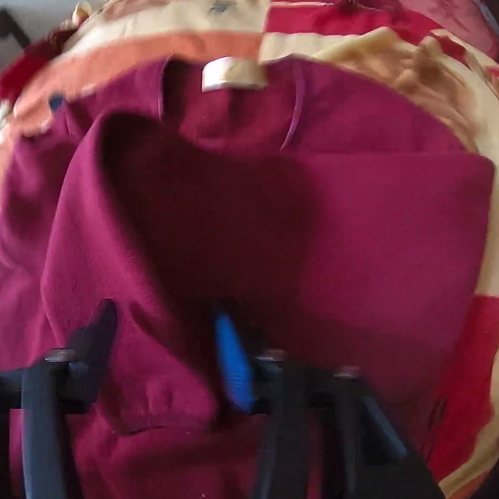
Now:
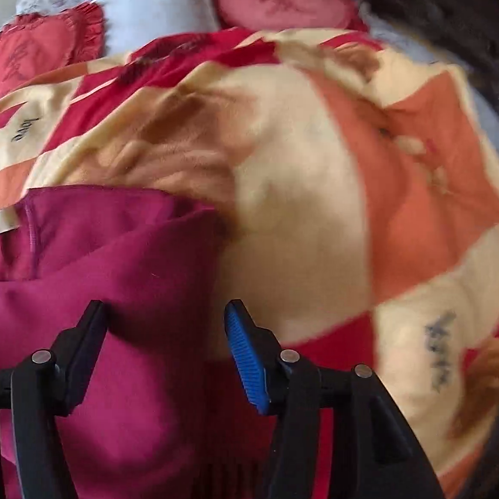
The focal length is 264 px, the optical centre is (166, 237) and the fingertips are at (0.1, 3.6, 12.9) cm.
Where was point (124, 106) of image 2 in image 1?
[378, 34]
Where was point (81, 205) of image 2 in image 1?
[374, 98]
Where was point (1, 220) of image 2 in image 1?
[244, 72]
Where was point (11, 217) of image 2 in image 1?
[257, 74]
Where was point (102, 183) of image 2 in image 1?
[393, 90]
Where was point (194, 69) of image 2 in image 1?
[426, 39]
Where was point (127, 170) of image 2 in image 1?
[410, 92]
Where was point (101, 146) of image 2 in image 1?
[366, 56]
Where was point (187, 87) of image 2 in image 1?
[427, 51]
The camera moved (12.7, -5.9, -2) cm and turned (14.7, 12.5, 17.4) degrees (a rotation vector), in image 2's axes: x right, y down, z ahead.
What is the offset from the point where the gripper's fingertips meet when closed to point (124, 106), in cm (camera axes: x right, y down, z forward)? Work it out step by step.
In image 1: (378, 34)
Lens distortion: too large to triangulate
Estimated depth ~ 20.6 cm
Right of the camera ~ -3.7 cm
Down from the camera ~ -11.3 cm
Offset = (right, down, depth) - fingertips = (-3.7, -11.3, 20.6) - (0.1, 3.6, 12.9) = (-3.8, -14.9, 7.7) cm
Between the fingers? no
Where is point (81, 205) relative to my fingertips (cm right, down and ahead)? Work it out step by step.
In image 1: (374, 98)
Lens distortion: too large to triangulate
Estimated depth ~ 16.6 cm
Right of the camera ~ -5.6 cm
Down from the camera ~ -2.1 cm
Offset = (right, down, depth) - fingertips = (-5.6, -2.1, 16.6) - (0.1, 3.6, 12.9) = (-5.7, -5.7, 3.7) cm
Between the fingers? no
